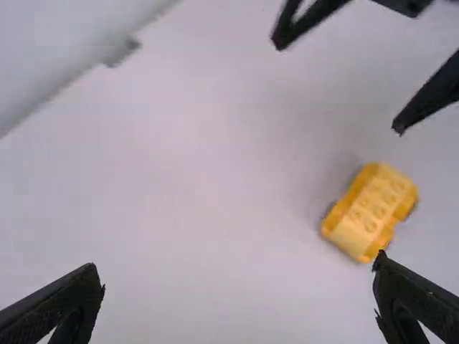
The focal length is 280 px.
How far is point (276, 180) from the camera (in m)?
0.308
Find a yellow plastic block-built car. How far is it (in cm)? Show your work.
Pixel: (381, 196)
Edge pixels: (341, 249), (400, 172)
Apparent span = √((400 - 341)² + (249 - 172)²) = 97 px
Actual span ≈ 8.9 cm
Distance = focal length × actual span / apparent span = 280 × 8.9 / 97 = 25.7 cm
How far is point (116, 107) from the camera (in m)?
0.376
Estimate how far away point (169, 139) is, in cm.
34.5
